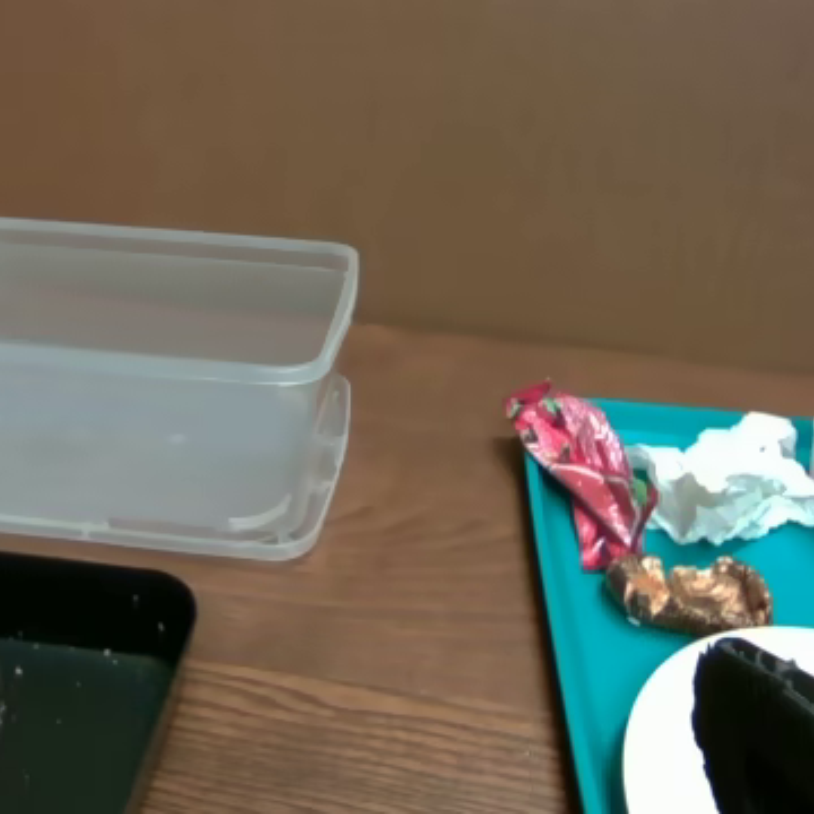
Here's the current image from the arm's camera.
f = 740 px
Question: If the white napkin seen at <733, 482> were pushed a little toward the right edge of the frame, would it get farther from the centre? Answer in JSON.
Answer: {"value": "yes"}

Question: Suppose a toy car drives from the red wrapper straight to the photo's right side. Does it have to cross the middle of the photo? Answer in JSON.
Answer: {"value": "no"}

Question: Would turning the camera left swing it toward or away from the red wrapper? Answer in JSON.
Answer: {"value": "away from"}

